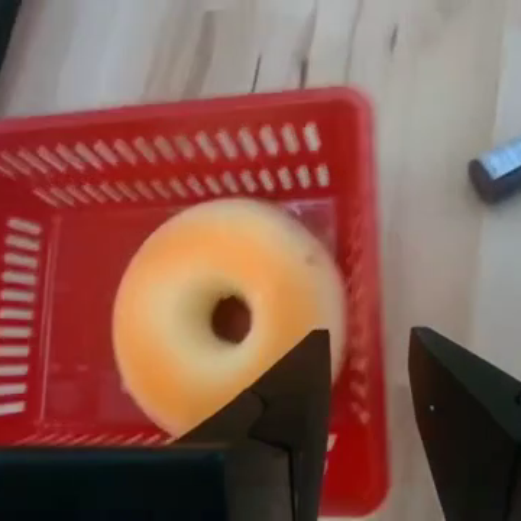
Prompt: To reach the red basket seen at (31, 200), does the orange doughnut need to go left or right, judging by the image?
Response: Left

Prompt: Would going 30 mm forward take the gripper's fingertips beyond the orange doughnut? (Y/N)
Response: N

